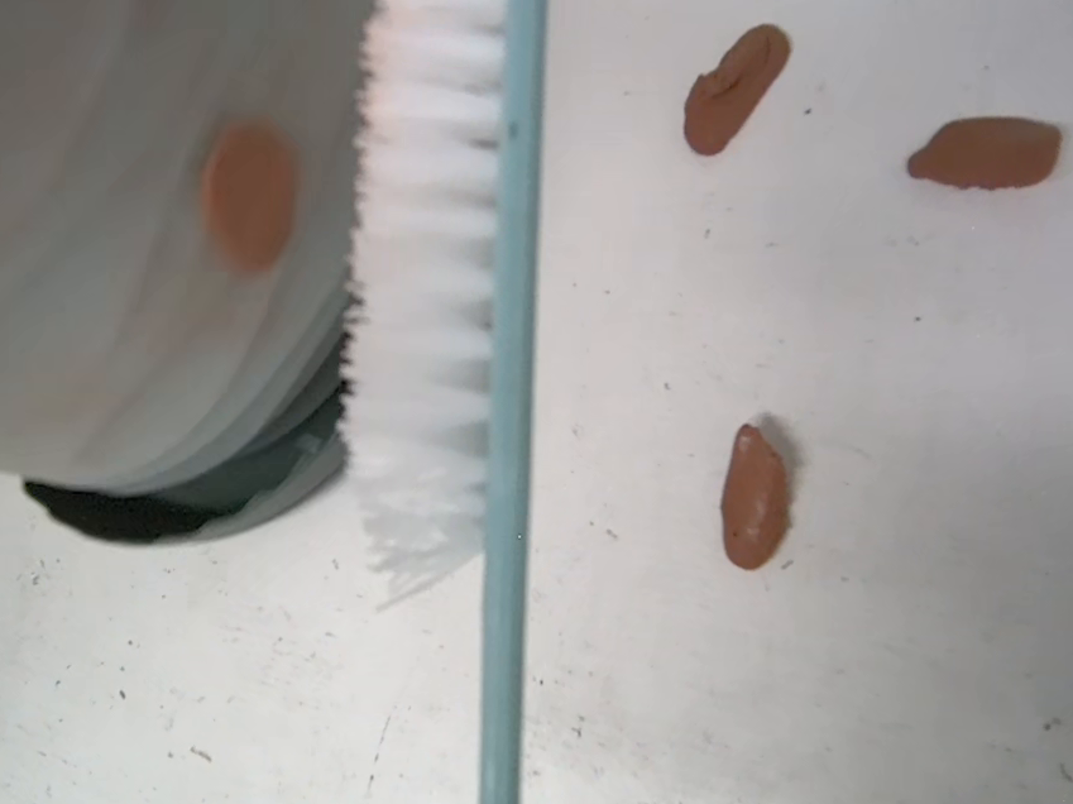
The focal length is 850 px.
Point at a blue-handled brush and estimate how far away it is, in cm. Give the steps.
Position in the image: (440, 355)
Opposite edges: (352, 457), (530, 462)
Size in pixels = √((530 - 352)² + (462 - 457)²) = 178 px
Actual size ≈ 2.0 cm
Depth = focal length × actual size / size in pixels = 850 × 2.0 / 178 = 9.6 cm
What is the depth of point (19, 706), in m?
0.319
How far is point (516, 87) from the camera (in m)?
0.092
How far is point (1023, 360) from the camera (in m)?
0.193
